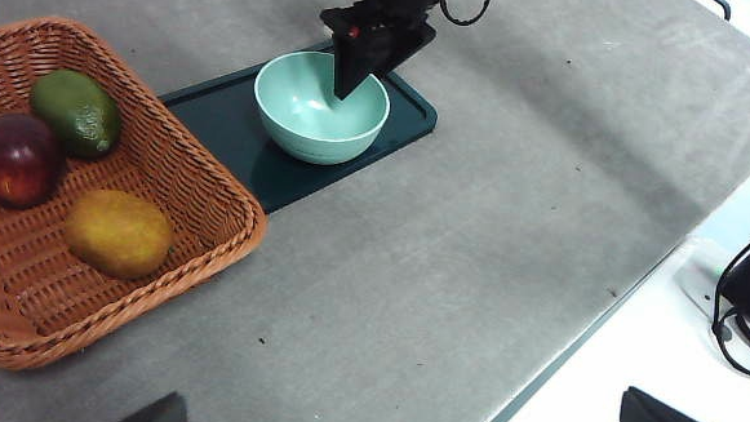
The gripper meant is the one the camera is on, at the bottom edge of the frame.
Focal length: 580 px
the wicker basket @ (222,201) lateral side relative to the gripper: left
approach-axis distance from the jaw tips to the wicker basket @ (222,201): 0.323 m
